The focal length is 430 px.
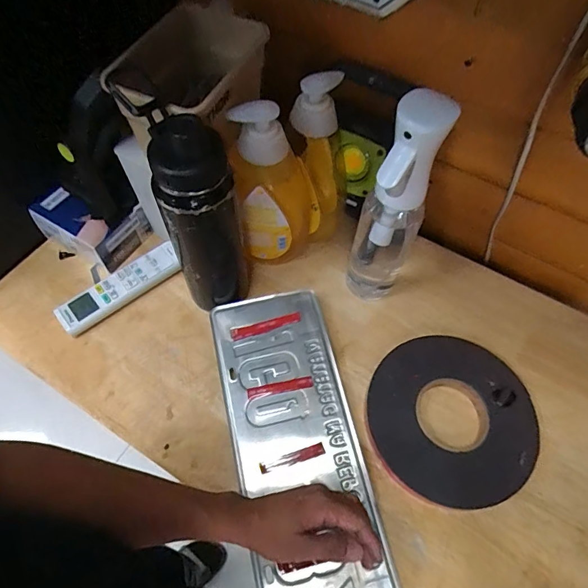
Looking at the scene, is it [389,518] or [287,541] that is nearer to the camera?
[287,541]

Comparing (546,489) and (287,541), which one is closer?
(287,541)

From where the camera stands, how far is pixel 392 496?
0.46 m

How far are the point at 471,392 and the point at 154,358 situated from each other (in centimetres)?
38.4

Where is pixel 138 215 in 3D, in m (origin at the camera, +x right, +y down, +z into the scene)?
(-0.211, -0.107, 0.583)

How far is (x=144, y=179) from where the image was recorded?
1.691 ft

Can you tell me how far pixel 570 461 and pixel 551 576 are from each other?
0.12 metres

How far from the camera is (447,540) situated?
0.45 m

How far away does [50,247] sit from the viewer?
0.60 meters

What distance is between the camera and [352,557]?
384mm

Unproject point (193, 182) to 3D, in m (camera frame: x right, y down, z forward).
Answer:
(-0.086, -0.095, 0.368)

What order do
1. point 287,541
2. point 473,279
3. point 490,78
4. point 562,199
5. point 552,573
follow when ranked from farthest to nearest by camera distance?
point 473,279
point 562,199
point 490,78
point 552,573
point 287,541

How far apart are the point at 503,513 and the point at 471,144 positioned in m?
0.43

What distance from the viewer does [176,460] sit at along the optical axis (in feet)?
1.56

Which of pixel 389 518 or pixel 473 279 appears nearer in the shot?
pixel 389 518

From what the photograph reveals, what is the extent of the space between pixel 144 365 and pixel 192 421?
0.10 metres

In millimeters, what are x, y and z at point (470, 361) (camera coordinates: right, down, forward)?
(215, 82, 524)

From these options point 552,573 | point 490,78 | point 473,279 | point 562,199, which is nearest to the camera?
point 552,573

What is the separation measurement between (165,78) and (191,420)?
0.38 m

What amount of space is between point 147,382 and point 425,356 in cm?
34.0

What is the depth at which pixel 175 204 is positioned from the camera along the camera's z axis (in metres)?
0.39

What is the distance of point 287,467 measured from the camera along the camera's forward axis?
1.559ft

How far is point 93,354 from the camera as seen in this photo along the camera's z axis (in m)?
0.53
